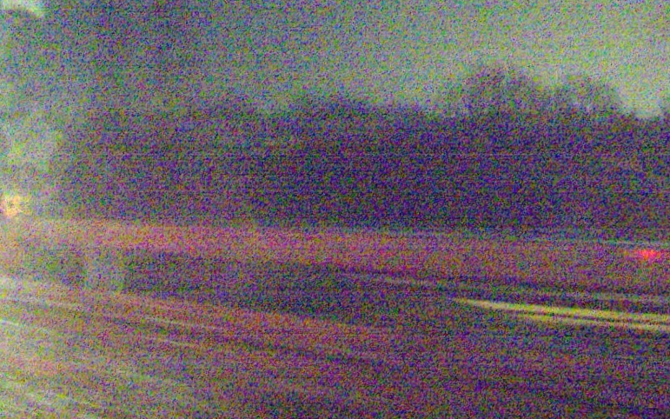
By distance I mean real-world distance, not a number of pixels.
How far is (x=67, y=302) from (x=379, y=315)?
224 inches

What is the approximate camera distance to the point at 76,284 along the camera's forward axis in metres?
18.5

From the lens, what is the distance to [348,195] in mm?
73505

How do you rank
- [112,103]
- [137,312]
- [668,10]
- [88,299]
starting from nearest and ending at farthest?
[668,10], [137,312], [88,299], [112,103]

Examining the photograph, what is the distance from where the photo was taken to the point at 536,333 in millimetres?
17459

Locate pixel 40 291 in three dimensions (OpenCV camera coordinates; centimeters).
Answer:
(-599, 163, 1731)

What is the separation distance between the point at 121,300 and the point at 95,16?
7.24 meters

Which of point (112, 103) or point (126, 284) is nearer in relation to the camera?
point (126, 284)

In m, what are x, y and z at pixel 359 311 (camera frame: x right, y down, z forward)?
(0.41, 1.85, 16.28)

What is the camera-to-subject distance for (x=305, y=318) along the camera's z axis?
15017mm

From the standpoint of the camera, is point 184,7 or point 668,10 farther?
point 184,7

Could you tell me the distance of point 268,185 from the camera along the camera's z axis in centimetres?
7384

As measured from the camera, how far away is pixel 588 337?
1827cm

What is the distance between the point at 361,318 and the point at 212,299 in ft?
9.28

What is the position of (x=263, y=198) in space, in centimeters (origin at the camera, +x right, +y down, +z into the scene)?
(-608, -88, 7207)

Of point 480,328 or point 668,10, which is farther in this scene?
point 480,328

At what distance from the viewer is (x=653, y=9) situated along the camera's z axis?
9776 millimetres

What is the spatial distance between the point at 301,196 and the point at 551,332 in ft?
188

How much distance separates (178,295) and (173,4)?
21.5 ft

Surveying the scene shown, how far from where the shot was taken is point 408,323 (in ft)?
51.9

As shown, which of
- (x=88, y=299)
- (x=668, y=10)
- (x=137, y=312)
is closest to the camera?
(x=668, y=10)

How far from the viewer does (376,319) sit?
15.8m

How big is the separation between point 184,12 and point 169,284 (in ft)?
19.7
